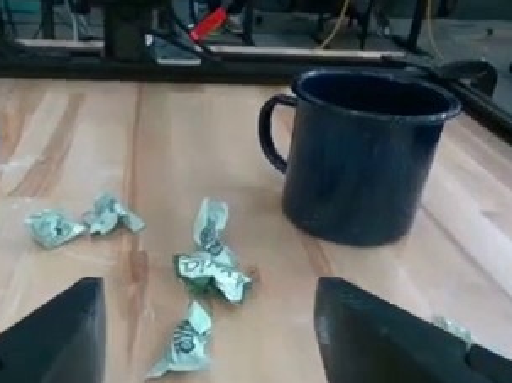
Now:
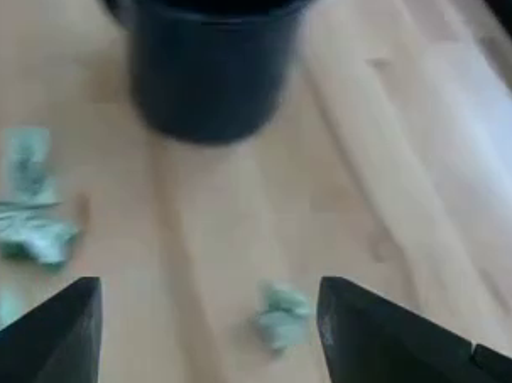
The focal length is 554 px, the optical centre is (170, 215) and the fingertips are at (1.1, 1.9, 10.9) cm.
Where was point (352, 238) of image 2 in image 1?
[499, 316]
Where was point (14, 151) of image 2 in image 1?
[200, 220]
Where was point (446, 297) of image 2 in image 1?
out of view
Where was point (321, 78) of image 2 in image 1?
[442, 219]
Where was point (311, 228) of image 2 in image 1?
[458, 305]
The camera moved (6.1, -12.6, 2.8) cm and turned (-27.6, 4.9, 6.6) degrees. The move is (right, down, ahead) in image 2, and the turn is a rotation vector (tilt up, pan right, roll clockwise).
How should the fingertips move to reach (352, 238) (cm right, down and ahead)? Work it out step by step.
In image 1: (499, 316)
Lens distortion: small
Without the rotation = (499, 316) rotated by (27.6, -4.9, -6.6) degrees = (444, 8)
Shift in y = 8 − 238 = -230 px
Pixels from centre = 8 − 215 = -207 px
Depth = (focal length × move down − pixels from centre × move ahead) / shift = (554 × (-12.6) − (-207) × 2.8) / (-230) = (-6980.4 − (-579.6)) / (-230) = -6400.8 / (-230) = 27.8 cm
Right of the camera = (x − centre x) × depth / focal length = (352 − 170) × 27.8 / 554 = 9.1 cm
Down from the camera = (y − centre y) × depth / focal length = (238 − 215) × 27.8 / 554 = 1.2 cm
Offset = (right, down, depth) − fingertips = (9.1, 1.2, 27.8) − (1.1, 1.9, 10.9) = (8.0, -0.7, 16.9) cm
Between the fingers? no
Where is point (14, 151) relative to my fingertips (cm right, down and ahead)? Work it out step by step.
In image 1: (200, 220)
Lens distortion: small
Without the rotation = (200, 220) rotated by (27.6, -4.9, -6.6) degrees = (136, -69)
Shift in y = -69 − 151 = -220 px
Pixels from centre = -69 − 215 = -284 px
Depth = (focal length × move down − pixels from centre × move ahead) / shift = (554 × (-12.6) − (-284) × 2.8) / (-220) = (-6980.4 − (-795.2)) / (-220) = -6185.2 / (-220) = 28.1 cm
Right of the camera = (x − centre x) × depth / focal length = (14 − 170) × 28.1 / 554 = -7.9 cm
Down from the camera = (y − centre y) × depth / focal length = (151 − 215) × 28.1 / 554 = -3.2 cm
Offset = (right, down, depth) − fingertips = (-7.9, -3.2, 28.1) − (1.1, 1.9, 10.9) = (-9.0, -5.1, 17.2) cm
Between the fingers? no
